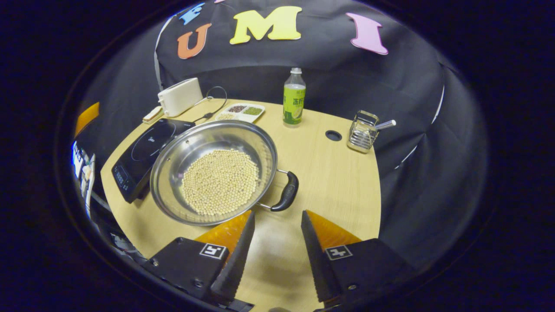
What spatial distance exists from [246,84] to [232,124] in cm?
46.0

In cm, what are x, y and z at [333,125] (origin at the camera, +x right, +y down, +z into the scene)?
(19.5, -13.5, 45.5)

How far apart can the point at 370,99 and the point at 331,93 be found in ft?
0.630

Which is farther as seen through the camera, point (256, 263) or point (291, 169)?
point (291, 169)

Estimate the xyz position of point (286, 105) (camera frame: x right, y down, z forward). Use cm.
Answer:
(2.5, -17.8, 38.1)

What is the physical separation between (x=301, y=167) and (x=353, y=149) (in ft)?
0.588

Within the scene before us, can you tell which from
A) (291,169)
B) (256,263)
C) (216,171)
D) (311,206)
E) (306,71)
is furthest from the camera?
(306,71)

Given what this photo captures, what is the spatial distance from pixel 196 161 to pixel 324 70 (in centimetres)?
61.4

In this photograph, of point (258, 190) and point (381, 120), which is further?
point (381, 120)

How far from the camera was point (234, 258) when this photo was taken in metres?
0.063

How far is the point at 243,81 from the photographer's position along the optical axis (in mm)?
592

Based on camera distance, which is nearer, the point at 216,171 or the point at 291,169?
the point at 216,171

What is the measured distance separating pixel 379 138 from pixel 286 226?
2.184 feet

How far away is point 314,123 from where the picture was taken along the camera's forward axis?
46.2 cm

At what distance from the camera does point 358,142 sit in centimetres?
34.9

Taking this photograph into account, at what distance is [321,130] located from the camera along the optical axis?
1.420 feet

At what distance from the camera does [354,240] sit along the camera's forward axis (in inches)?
3.03

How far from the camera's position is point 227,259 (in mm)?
60

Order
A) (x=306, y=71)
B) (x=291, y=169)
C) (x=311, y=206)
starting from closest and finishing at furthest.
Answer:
1. (x=311, y=206)
2. (x=291, y=169)
3. (x=306, y=71)

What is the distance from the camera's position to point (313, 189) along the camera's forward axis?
28.2 cm

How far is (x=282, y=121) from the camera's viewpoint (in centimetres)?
46.8

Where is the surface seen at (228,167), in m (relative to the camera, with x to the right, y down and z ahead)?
(-0.110, 0.019, 0.292)

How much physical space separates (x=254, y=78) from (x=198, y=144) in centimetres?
49.8
